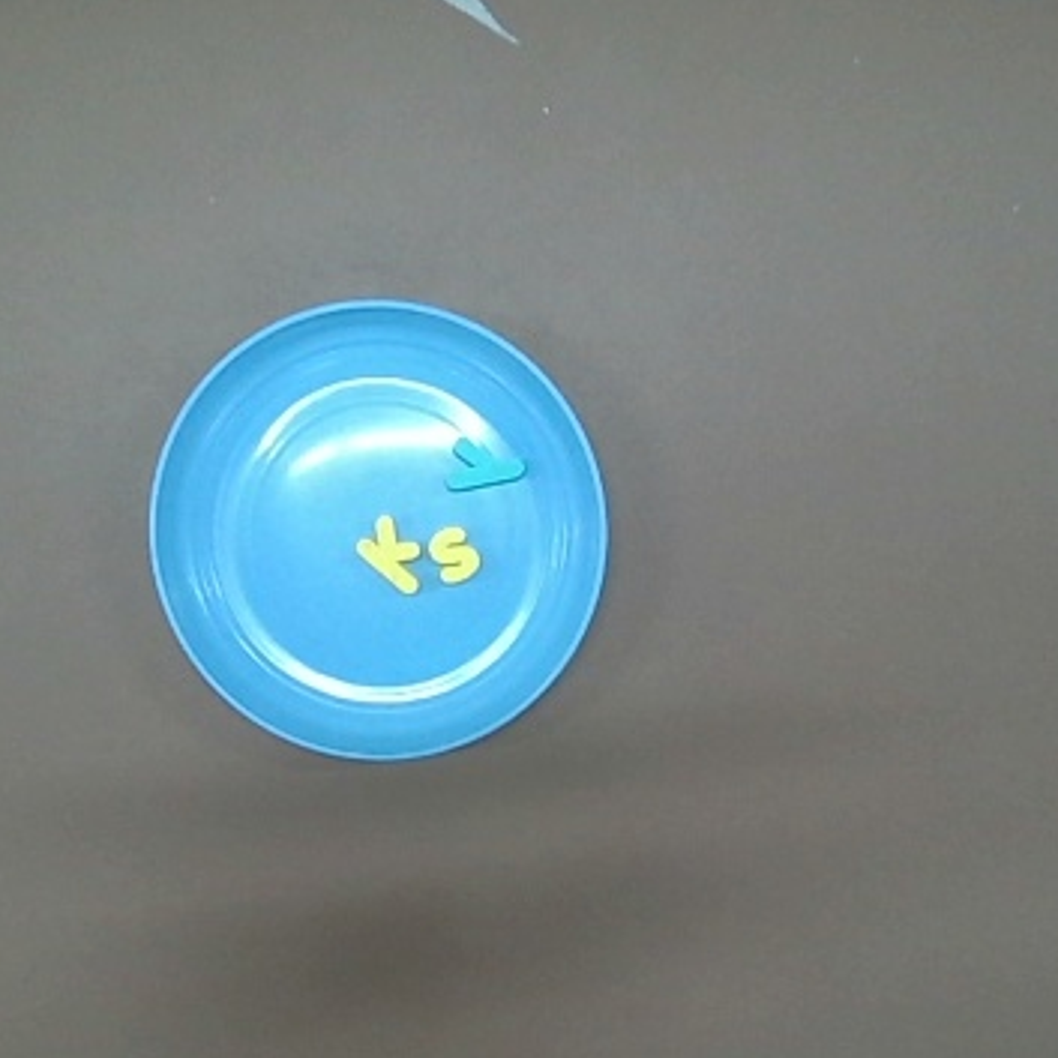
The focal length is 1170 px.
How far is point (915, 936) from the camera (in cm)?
56.5
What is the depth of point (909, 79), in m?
0.506
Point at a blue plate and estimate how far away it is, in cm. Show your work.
Location: (379, 508)
Edge pixels: (151, 531), (606, 531)
Apparent span = 606 - 151 = 455 px
True span: about 19.7 cm
Distance = focal length * true span / apparent span = 1170 * 19.7 / 455 = 50.7 cm
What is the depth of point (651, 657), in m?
0.540
